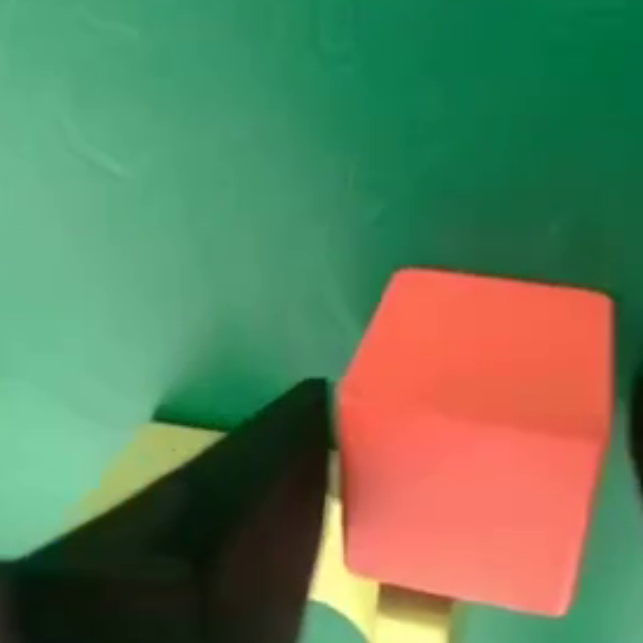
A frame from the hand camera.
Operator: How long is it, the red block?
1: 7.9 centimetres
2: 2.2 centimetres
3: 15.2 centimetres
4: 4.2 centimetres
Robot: 4
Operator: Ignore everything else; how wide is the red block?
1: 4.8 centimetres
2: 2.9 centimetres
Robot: 2
